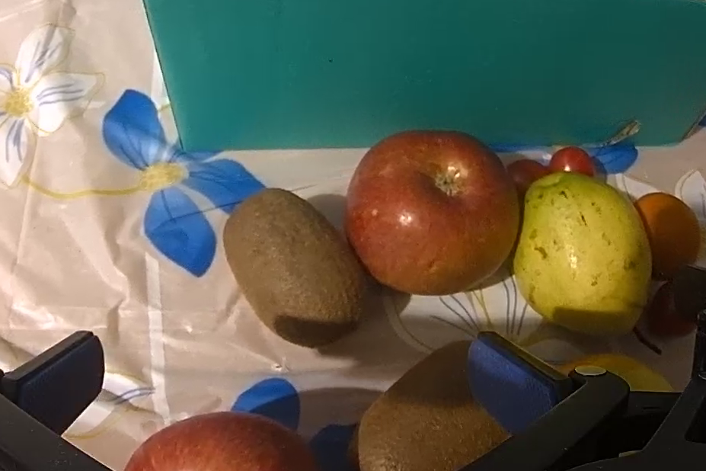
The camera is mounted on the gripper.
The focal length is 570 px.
[request] If a visual-servo error is the red apple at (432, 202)'s pixel position minus the yellow fruit at (584, 247)'s, does the x part of that error point right or left?
[reply] left
[request] In a mirror-image copy of this picture, where would the yellow fruit at (584, 247) be relative to the red apple: left or right?
[reply] left
